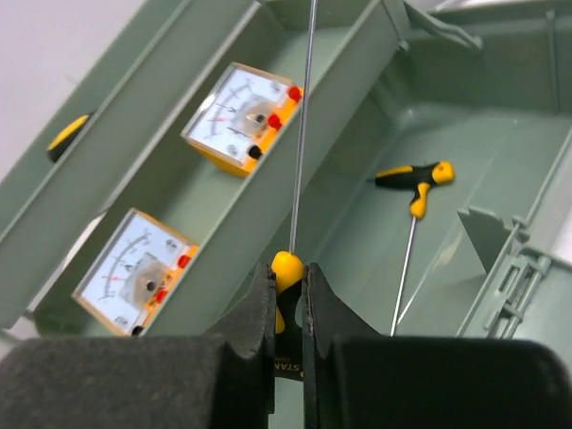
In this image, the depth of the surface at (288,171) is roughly 9.8 inches.
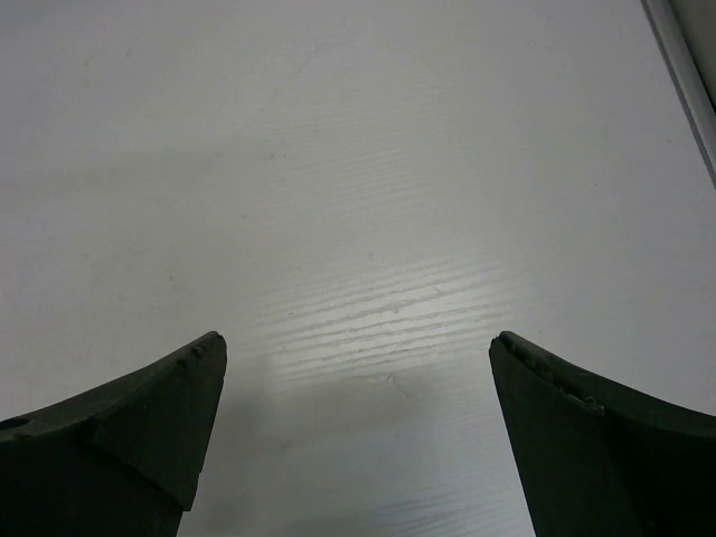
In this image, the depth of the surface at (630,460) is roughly 2.8 inches.
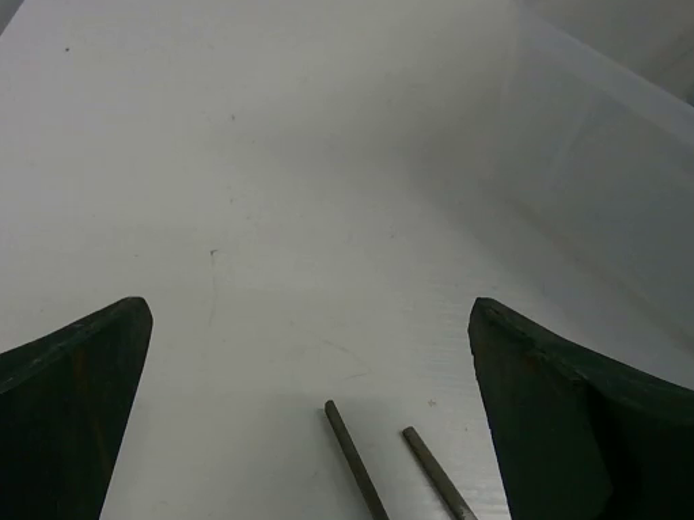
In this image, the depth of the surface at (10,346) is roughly 9.0 inches.
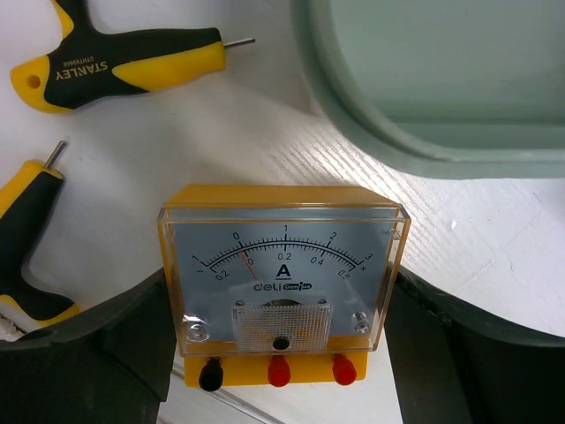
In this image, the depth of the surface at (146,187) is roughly 5.8 inches.
